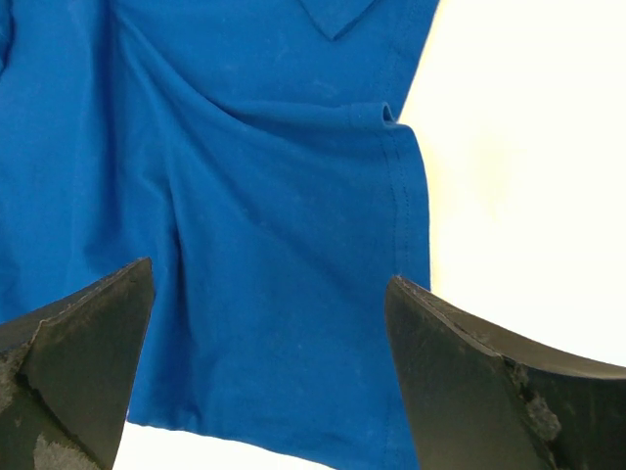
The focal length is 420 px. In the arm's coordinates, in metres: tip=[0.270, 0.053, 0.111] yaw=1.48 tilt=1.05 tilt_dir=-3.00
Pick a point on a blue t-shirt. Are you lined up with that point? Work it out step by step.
Blue t-shirt: pixel (114, 131)
Where the gripper would land if lowered vertically: (329, 286)
Error right in the image: about -0.148 m
Error up in the image: about 0.106 m
Image right, in the arm's axes = (cos(yaw), sin(yaw)) = (cos(1.48), sin(1.48)) = (0.091, 0.996)
Image up, in the arm's axes = (-sin(yaw), cos(yaw)) = (-0.996, 0.091)
Move = error right * image right + error up * image up = -0.148 * (0.091, 0.996) + 0.106 * (-0.996, 0.091) = (-0.119, -0.138) m
New position = tip + move = (0.270, 0.053) + (-0.119, -0.138) = (0.151, -0.085) m
Distance to move = sqrt((-0.119)^2 + (-0.138)^2) = 0.182 m
Lined up (within 0.02 m)? 0.182 >= 0.02, so no
